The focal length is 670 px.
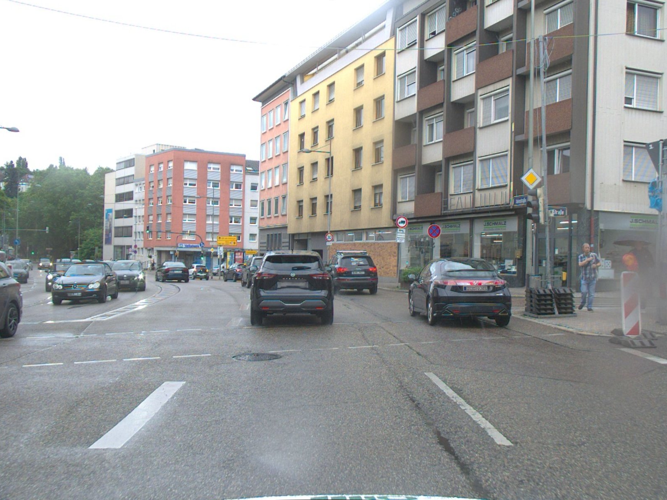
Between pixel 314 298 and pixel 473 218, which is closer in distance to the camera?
pixel 314 298

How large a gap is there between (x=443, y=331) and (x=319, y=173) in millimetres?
41139

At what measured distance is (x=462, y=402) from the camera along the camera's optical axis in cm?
699

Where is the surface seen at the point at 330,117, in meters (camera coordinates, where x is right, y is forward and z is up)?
(-0.21, 51.90, 9.73)

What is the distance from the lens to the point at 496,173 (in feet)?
106

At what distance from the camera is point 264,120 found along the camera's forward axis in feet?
231

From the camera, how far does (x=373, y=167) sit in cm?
4486

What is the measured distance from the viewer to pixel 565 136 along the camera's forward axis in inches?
1127

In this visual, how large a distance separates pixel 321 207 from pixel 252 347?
42.4 m

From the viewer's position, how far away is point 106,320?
52.9ft

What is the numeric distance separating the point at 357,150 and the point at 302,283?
115 feet

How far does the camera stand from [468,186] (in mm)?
34978

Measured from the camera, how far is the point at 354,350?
1073 cm

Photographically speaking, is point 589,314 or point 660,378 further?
point 589,314

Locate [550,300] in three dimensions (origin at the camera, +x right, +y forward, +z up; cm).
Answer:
(522, 1621, -116)

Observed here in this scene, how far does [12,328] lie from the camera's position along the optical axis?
41.8ft

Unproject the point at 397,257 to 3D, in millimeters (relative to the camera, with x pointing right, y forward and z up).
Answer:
(4023, 42486, -426)

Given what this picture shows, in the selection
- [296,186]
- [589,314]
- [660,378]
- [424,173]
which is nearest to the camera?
[660,378]

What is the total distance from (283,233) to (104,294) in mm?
40550

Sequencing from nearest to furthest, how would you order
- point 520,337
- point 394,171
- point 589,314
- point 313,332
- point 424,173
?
point 520,337, point 313,332, point 589,314, point 424,173, point 394,171

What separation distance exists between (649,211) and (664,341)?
1895cm

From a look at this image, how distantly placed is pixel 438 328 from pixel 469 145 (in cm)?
2183

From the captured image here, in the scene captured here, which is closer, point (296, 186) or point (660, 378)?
point (660, 378)
